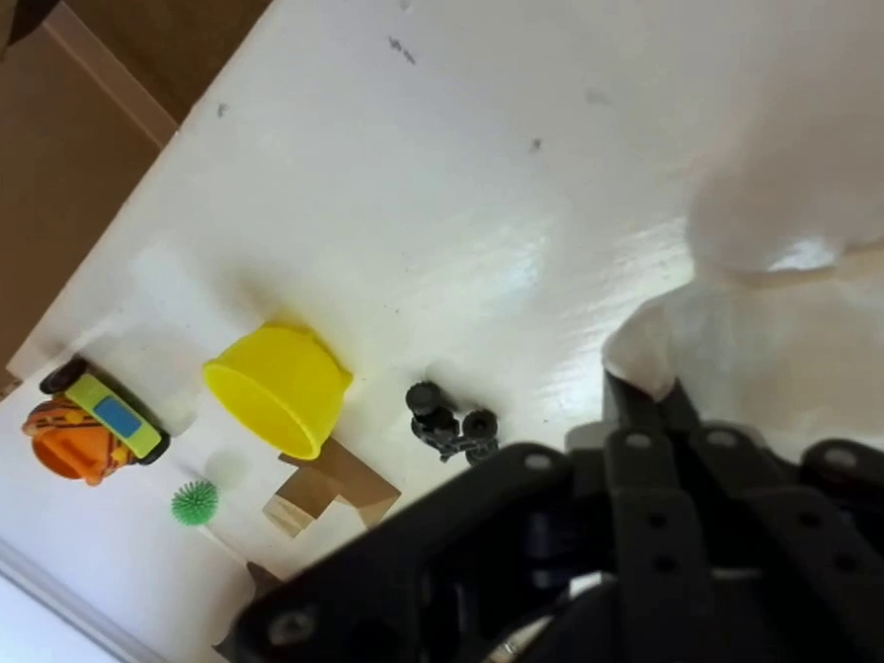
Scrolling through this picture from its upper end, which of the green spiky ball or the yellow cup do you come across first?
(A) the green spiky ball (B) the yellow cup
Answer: (B)
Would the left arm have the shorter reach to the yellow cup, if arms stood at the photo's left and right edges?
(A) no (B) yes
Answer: (B)
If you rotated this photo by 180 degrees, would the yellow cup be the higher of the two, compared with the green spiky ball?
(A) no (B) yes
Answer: (A)
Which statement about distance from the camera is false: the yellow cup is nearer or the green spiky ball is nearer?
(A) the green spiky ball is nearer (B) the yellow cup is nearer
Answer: (A)
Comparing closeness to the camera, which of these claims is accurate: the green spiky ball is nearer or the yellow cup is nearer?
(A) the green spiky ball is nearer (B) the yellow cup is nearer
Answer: (B)
